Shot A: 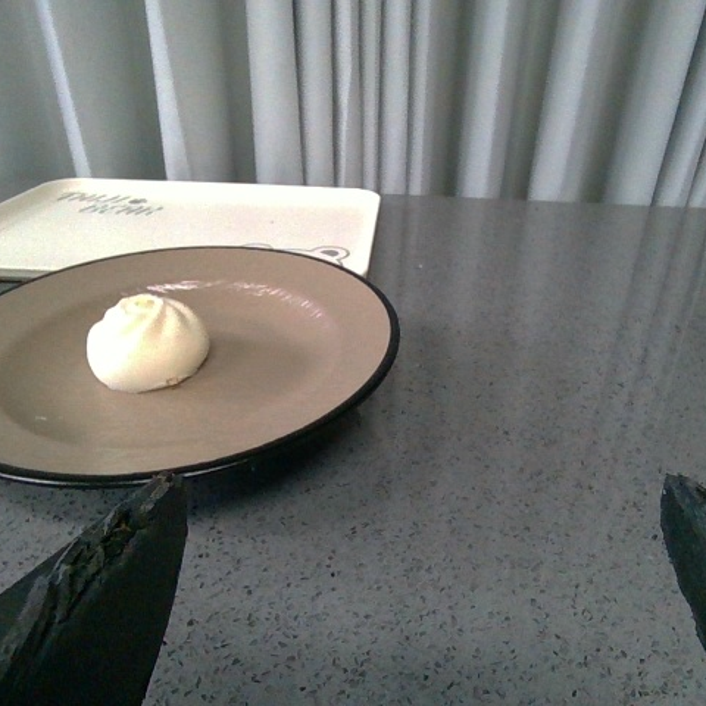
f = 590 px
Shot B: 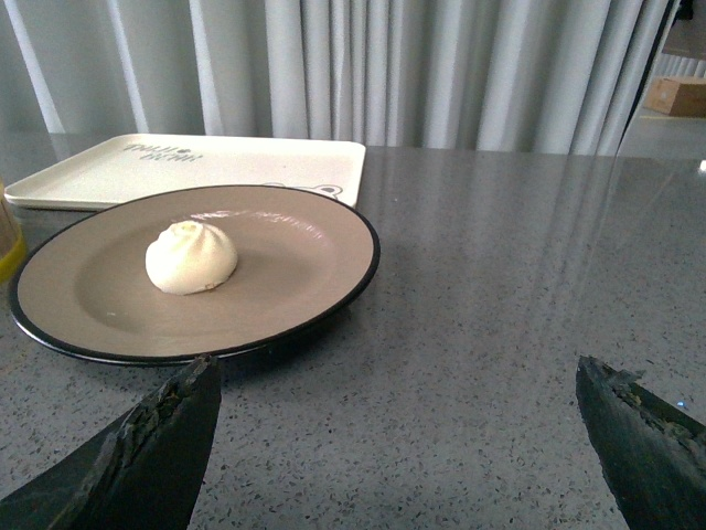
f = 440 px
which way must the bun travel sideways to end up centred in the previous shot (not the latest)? right
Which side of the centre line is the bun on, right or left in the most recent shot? left
